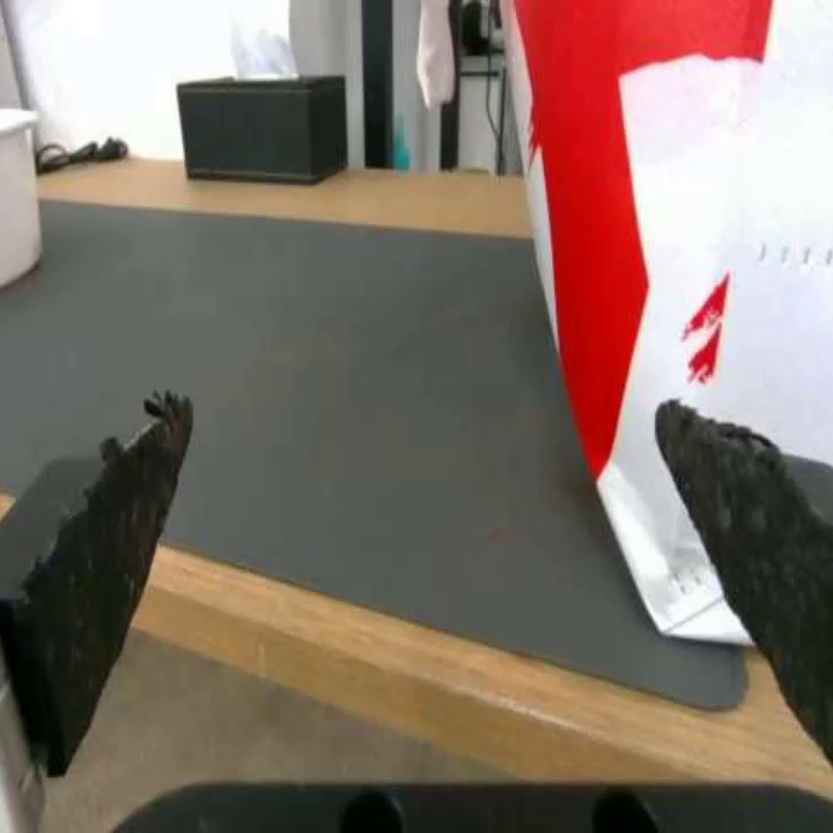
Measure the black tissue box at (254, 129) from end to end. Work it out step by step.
True size ≈ 22.8 cm
Edges: (182, 129), (345, 129)
Apparent size = 345 − 182 = 163 px
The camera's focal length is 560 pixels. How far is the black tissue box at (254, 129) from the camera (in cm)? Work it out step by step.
Distance from the camera = focal length × true size / apparent size = 560 × 22.8 / 163 = 78.3 cm
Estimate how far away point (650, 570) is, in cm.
19.7
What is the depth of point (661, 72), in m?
0.156
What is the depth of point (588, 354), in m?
0.204
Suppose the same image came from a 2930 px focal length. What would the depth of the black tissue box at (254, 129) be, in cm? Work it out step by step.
Distance from the camera = focal length × true size / apparent size = 2930 × 22.8 / 163 = 409.8 cm
